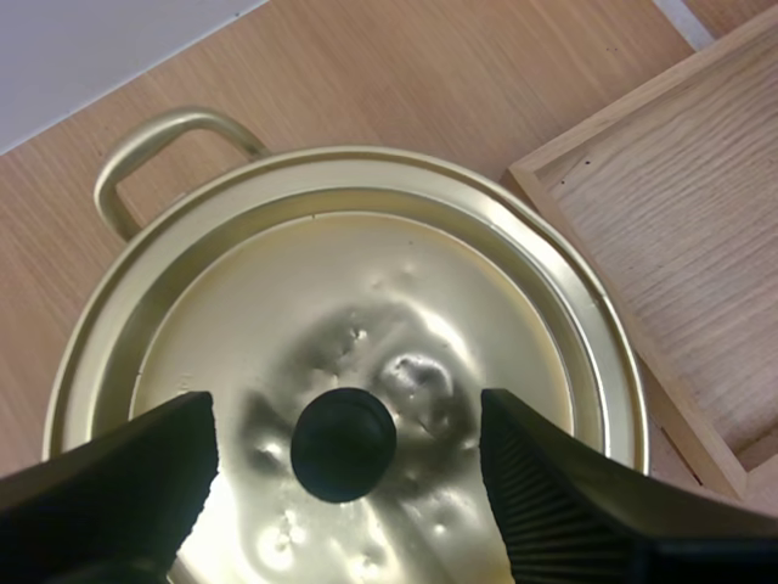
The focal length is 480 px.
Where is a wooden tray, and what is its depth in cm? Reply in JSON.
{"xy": [660, 185], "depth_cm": 21.6}
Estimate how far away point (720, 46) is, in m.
0.210
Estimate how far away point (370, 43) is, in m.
0.240
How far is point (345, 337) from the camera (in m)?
0.142
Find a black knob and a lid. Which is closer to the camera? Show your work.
Black knob: at (344, 438), depth ≈ 11.8 cm
Lid: at (377, 270), depth ≈ 14.8 cm
Depths: 11.8 < 14.8
Closer to the camera: black knob
